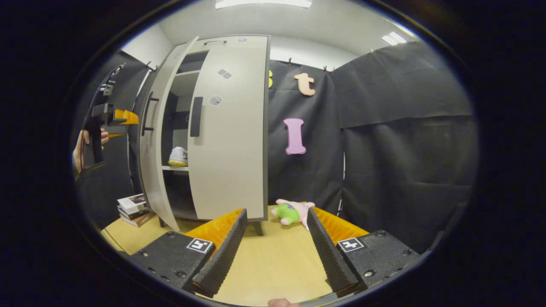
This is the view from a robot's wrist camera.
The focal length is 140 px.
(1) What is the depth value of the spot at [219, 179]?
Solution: 16.3 inches
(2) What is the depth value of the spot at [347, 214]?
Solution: 38.8 inches
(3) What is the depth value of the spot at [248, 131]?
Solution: 17.0 inches
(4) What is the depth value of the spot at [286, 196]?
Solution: 39.3 inches
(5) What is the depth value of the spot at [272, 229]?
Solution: 21.1 inches
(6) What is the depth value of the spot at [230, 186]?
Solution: 16.8 inches
